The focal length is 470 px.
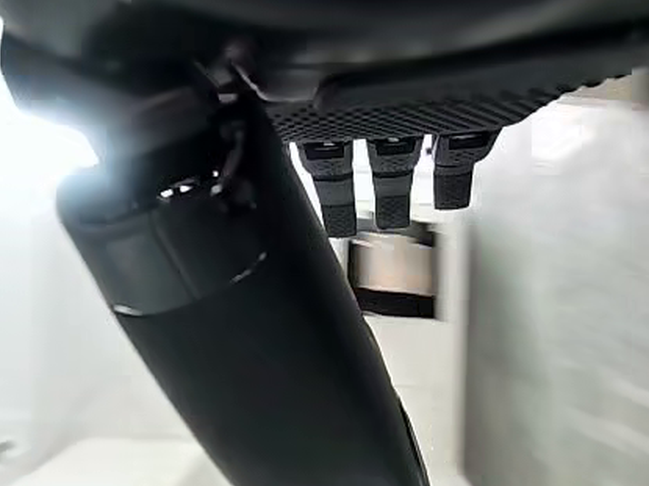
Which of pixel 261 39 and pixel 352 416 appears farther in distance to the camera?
pixel 352 416

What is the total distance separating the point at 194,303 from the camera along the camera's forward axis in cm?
6.1

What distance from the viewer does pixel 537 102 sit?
7.6 cm

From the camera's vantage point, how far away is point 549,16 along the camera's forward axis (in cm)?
5.4

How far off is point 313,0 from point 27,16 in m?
0.030

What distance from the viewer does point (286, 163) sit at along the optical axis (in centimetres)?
6.6

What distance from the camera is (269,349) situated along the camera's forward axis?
0.215 ft

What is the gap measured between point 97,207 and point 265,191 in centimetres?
2.0

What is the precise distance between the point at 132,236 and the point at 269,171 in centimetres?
1.9

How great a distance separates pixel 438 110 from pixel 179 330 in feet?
0.173

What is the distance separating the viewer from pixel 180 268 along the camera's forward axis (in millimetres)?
59

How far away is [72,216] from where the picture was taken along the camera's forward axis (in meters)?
0.057

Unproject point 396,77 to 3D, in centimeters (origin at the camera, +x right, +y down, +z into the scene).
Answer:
(0.9, -2.2, 6.3)

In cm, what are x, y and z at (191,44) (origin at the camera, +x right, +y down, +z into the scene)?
(-1.4, -2.1, 5.0)

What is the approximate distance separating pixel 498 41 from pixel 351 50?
19mm

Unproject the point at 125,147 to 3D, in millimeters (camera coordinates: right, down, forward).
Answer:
(-22, -10, 53)

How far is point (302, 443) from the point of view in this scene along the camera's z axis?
0.227 ft

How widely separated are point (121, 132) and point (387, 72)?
33 millimetres

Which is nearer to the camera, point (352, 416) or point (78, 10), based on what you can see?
point (78, 10)

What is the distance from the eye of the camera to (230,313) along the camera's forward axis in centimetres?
6.2
